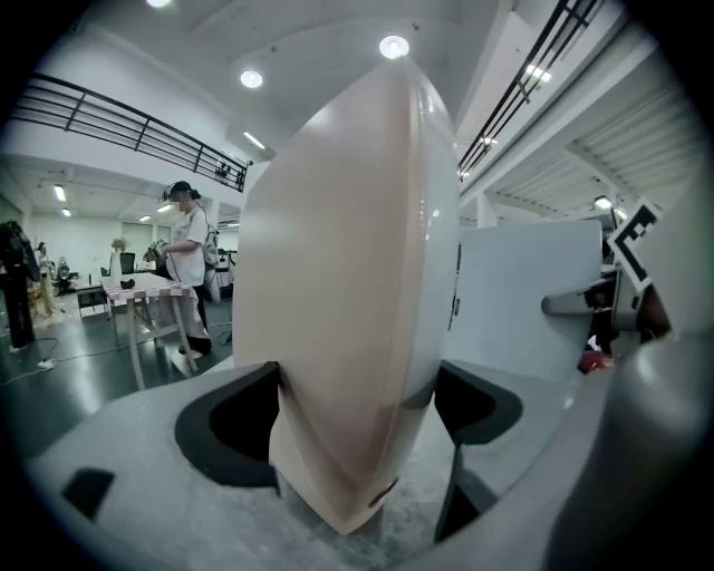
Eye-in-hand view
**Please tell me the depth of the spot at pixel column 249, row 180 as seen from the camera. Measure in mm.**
Around 3930 millimeters.

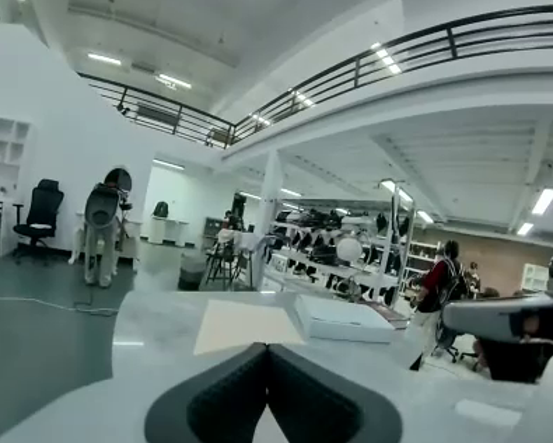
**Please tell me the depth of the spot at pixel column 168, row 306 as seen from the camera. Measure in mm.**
Around 589 millimeters.

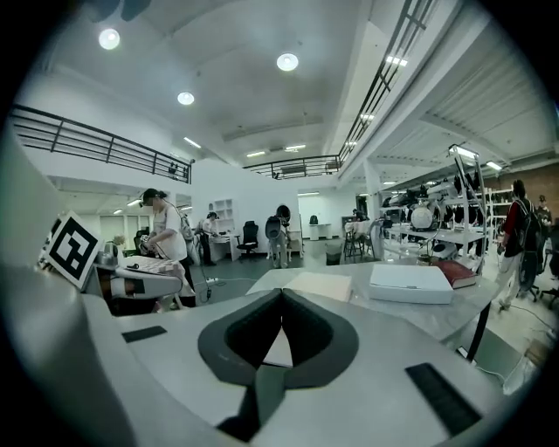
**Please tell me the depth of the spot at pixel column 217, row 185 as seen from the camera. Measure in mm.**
Around 4126 millimeters.

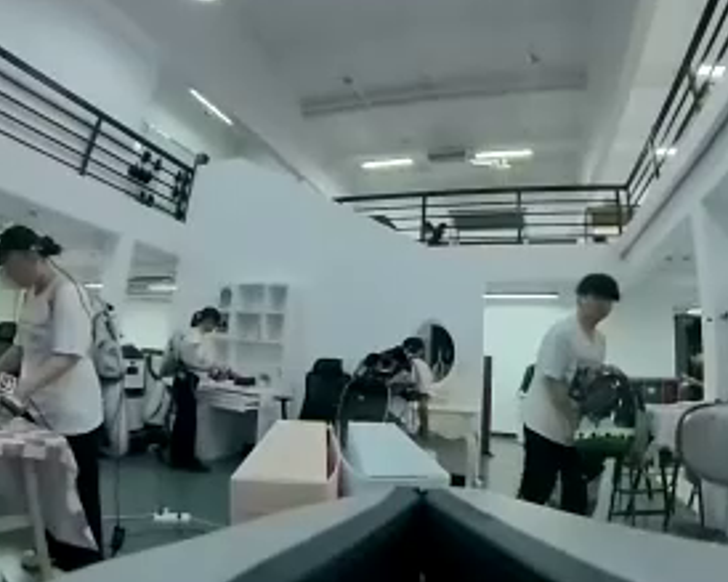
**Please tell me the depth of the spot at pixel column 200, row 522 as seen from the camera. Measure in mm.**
Around 2381 millimeters.

